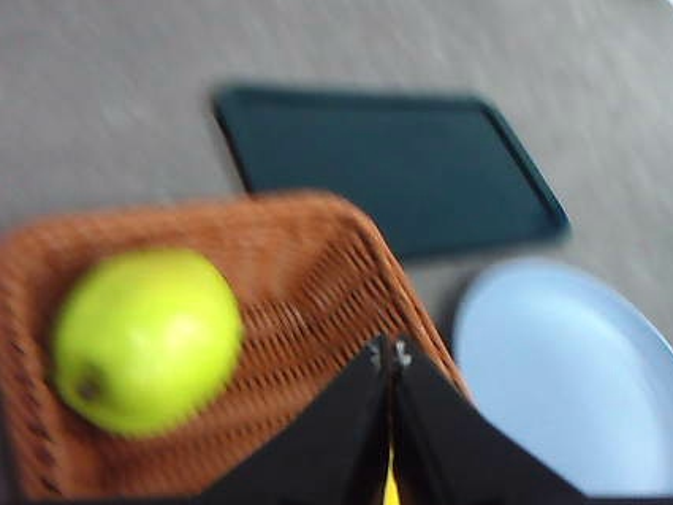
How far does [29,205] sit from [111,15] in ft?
0.60

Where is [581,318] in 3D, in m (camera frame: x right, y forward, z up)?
(0.180, 0.521, -0.049)

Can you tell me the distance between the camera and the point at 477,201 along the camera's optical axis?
55.4cm

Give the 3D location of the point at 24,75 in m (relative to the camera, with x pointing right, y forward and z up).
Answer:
(-0.189, 0.451, 0.109)

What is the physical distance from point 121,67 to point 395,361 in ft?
1.39

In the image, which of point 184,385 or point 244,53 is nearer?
point 184,385

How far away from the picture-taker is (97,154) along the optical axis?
0.44 meters

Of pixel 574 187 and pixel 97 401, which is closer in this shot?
pixel 97 401

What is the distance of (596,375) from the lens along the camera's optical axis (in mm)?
496

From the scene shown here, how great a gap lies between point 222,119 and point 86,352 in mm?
241

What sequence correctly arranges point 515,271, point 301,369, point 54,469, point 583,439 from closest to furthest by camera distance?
point 54,469 → point 301,369 → point 583,439 → point 515,271

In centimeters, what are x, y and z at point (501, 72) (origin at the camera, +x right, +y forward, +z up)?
(16.4, 69.8, 18.0)

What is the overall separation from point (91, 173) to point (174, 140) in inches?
2.43

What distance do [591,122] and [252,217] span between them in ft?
1.55

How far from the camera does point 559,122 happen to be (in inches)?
27.08

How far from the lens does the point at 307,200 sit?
393 mm

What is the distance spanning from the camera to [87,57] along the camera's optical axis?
0.48m

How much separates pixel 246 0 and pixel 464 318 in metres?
0.32

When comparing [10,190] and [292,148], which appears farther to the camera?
[292,148]

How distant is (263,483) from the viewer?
84 mm

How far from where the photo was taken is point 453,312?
479mm

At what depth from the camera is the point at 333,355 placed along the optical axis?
0.40m

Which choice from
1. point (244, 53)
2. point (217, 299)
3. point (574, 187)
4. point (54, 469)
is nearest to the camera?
point (54, 469)
